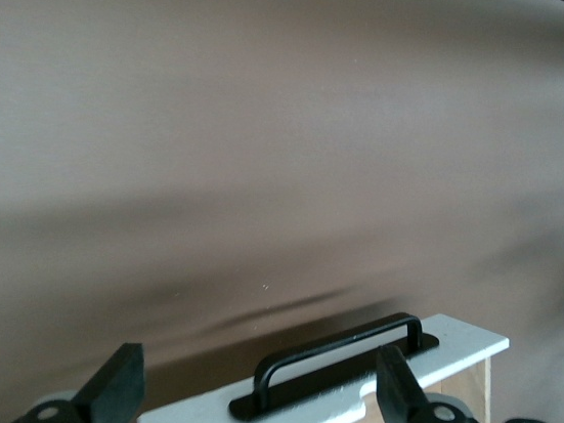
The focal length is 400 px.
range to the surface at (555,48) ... 713 mm
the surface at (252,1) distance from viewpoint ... 403 mm
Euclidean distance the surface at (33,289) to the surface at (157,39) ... 243 mm
